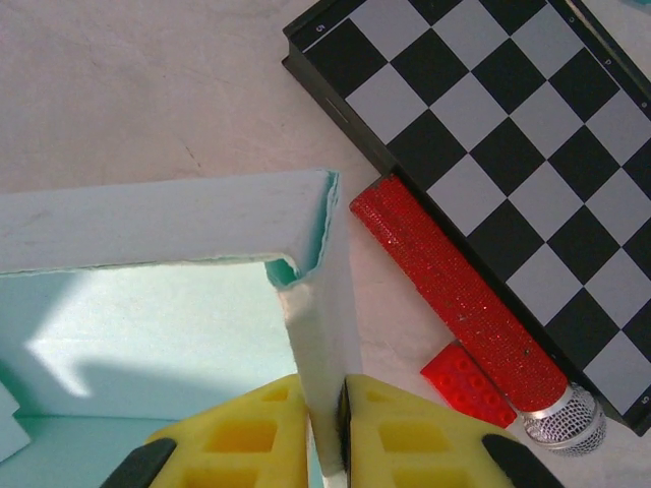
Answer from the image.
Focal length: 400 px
Which is farther out, point (490,135) or point (155,399)?
A: point (490,135)
B: point (155,399)
Answer:
A: point (490,135)
Point (541,362) is less than 7 inches from camera, true?
A: No
B: Yes
Answer:
A: No
Is point (199,439) more than 1 inch from where the picture was taken?
A: Yes
B: No
Answer:
A: Yes
Say how far point (79,395) is from point (490,135).
A: 11 inches
B: 6 inches
Answer:
A: 11 inches
Looking at this photo, what's the depth of point (561,395)?
A: 10 inches
B: 6 inches
C: 17 inches
D: 29 inches
Answer:
A: 10 inches
What's the camera's distance to point (502,202)?
A: 10 inches
B: 21 inches
Answer:
A: 10 inches
how far between point (541,362) and point (561,395)
In inches, please.
Answer:
1 inch
